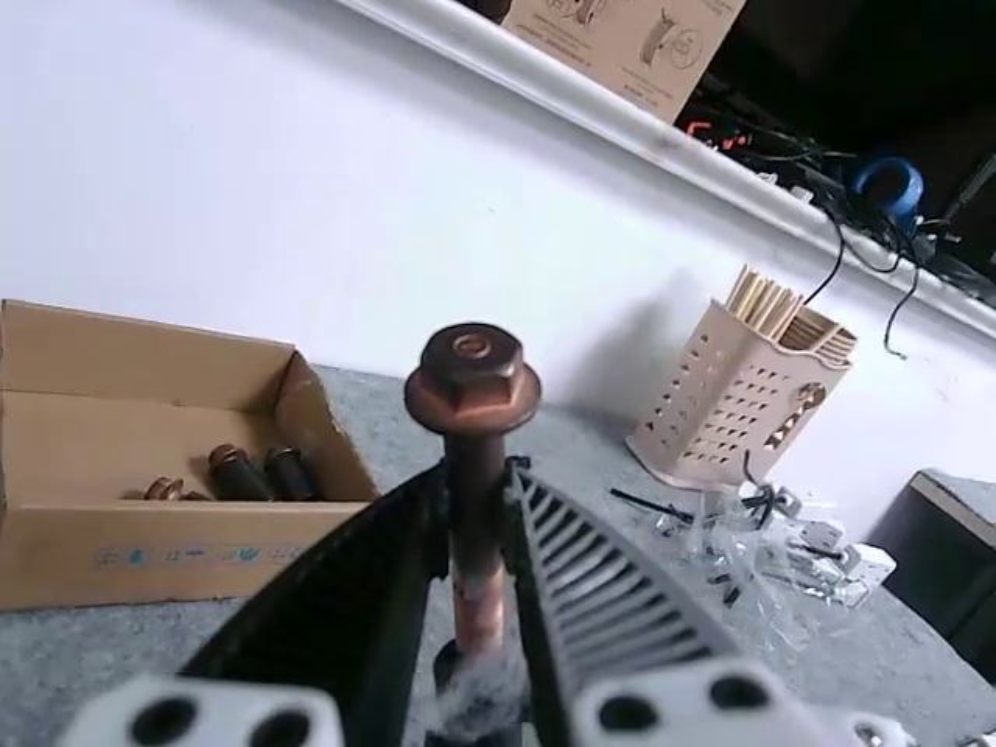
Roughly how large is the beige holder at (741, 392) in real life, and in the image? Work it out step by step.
Actual size ≈ 15.2 cm
Opposite edges: (685, 486), (776, 342)
Size in the image = √((776 − 685)² + (486 − 342)²) = 170 px
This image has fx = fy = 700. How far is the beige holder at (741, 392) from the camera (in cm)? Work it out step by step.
Distance = focal length × actual size / size in the image = 700 × 15.2 / 170 = 62.6 cm
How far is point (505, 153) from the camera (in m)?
0.506
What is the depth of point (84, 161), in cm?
39.1
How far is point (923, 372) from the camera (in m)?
0.856
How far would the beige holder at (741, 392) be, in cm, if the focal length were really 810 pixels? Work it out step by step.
Distance = focal length × actual size / size in the image = 810 × 15.2 / 170 = 72.4 cm
